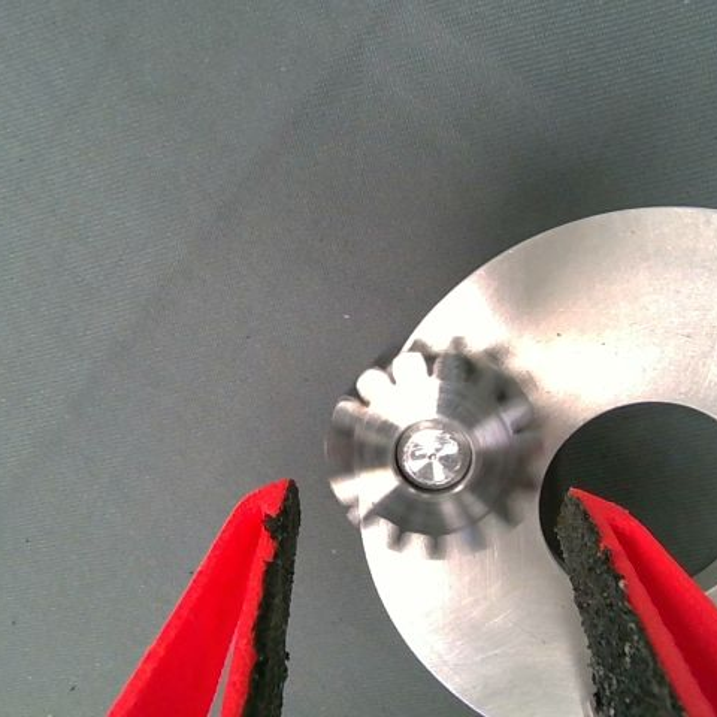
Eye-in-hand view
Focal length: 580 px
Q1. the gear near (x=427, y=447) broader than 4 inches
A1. no

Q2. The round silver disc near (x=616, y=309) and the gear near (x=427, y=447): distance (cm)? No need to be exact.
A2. approximately 5 centimeters

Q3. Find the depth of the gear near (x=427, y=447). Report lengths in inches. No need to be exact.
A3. approximately 5 inches

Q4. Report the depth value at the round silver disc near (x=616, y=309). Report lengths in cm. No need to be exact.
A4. approximately 13 centimeters

